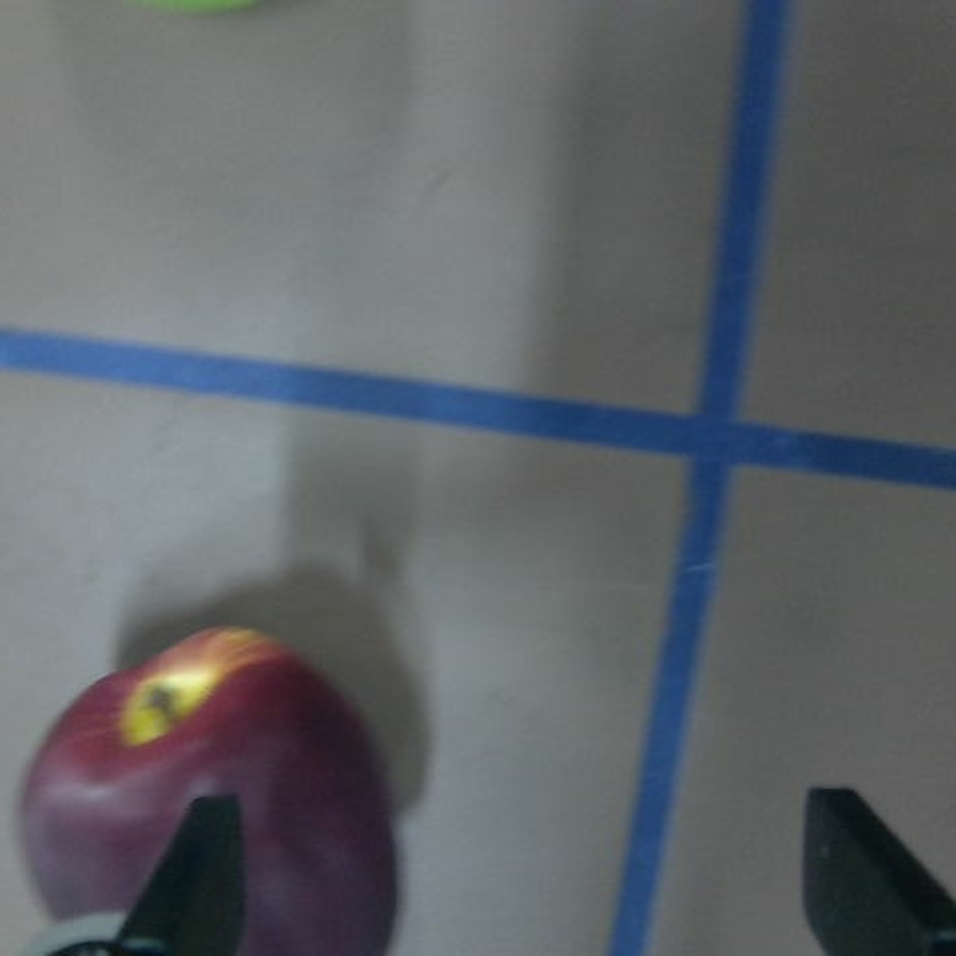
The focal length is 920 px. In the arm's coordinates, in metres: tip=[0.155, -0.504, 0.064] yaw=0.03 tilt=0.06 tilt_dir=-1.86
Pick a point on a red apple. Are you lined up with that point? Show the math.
Red apple: pixel (226, 716)
Where the gripper would land: (502, 662)
Offset right in the picture ≈ -0.057 m
Offset up in the picture ≈ 0.008 m (measured in the arm's xy plane; from this camera angle, the point appears below the landing spot)
Picture right, in the arm's axes = (cos(yaw), sin(yaw)) = (cos(0.03), sin(0.03)) = (1.000, 0.030)
Picture up, in the arm's axes = (-sin(yaw), cos(yaw)) = (-0.030, 1.000)
Move = offset right × picture right + offset up × picture up = -0.057 × (1.000, 0.030) + 0.008 × (-0.030, 1.000) = (-0.057, 0.006) m
Target = tip + move = (0.155, -0.504) + (-0.057, 0.006) = (0.098, -0.498) m
Length of the move = √((-0.057)² + 0.006²) = 0.057 m
Lined up (within 0.02 m)? 0.057 ≥ 0.02, so no
